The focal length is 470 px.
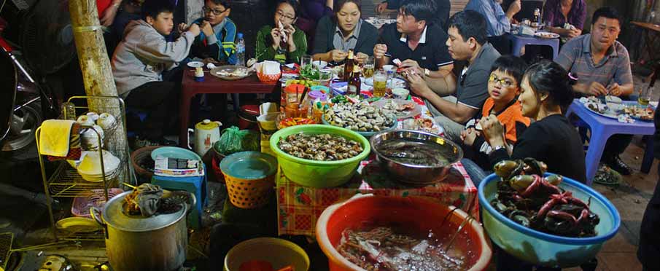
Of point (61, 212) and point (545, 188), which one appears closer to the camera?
point (545, 188)

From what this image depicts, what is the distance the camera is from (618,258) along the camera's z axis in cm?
348

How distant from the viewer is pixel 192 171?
3.50m

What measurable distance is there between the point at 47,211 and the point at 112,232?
1463 millimetres

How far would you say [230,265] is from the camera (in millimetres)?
2789

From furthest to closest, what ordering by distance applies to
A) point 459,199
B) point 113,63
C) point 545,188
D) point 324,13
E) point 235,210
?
1. point 324,13
2. point 113,63
3. point 235,210
4. point 459,199
5. point 545,188

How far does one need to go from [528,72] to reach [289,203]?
1703 mm

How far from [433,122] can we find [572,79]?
111cm

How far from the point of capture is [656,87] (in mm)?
7965

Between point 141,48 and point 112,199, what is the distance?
2.24 metres

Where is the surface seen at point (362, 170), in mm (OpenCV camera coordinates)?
(180, 199, 2617)

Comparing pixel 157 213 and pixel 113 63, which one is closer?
pixel 157 213

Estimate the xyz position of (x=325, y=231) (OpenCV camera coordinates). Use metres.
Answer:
(-0.02, 0.42, 2.04)

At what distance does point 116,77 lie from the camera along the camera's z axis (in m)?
4.70

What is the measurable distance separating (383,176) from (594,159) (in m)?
2.67

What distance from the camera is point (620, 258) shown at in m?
3.49

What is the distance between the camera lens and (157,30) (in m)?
5.00

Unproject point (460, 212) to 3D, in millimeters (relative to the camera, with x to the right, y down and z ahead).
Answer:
(601, 354, 2146)

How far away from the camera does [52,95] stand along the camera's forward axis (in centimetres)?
486

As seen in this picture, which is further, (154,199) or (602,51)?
(602,51)

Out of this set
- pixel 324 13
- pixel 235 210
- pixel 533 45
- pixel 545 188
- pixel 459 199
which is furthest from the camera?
pixel 533 45

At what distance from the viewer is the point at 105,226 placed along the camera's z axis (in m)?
2.81

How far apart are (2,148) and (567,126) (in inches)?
199
